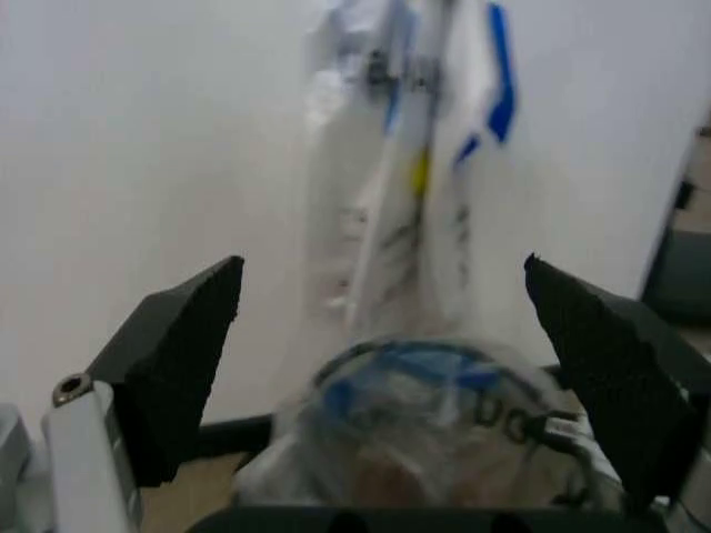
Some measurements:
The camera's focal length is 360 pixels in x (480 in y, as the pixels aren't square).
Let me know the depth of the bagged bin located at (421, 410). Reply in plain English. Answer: The bagged bin located at (421, 410) appears at a camera distance of 362 mm.
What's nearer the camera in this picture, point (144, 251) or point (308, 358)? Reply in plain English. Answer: Looking at point (144, 251) and point (308, 358), the camera sits closer to point (144, 251).
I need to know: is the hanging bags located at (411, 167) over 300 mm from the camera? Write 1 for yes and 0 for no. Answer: 1
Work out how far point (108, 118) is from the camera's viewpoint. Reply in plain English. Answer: Point (108, 118) sits 399 mm from the camera.
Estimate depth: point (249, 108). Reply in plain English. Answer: Seen from the camera, point (249, 108) lies at a depth of 430 mm.
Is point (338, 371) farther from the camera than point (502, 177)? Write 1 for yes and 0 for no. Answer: 0
